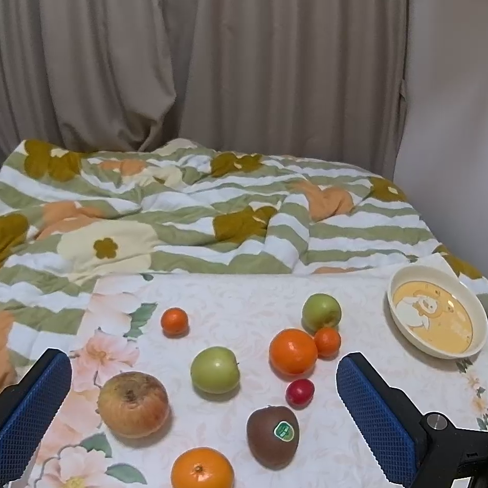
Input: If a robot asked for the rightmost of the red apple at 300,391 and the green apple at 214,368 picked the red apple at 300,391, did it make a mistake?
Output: no
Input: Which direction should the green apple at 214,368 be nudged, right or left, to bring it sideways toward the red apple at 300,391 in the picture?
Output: right
